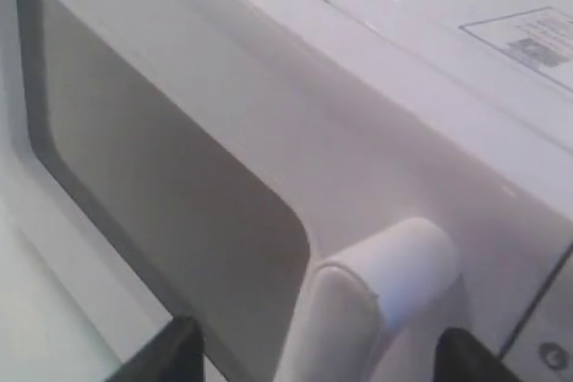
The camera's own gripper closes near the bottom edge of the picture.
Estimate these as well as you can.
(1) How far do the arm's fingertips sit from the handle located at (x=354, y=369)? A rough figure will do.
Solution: Around 1 centimeter
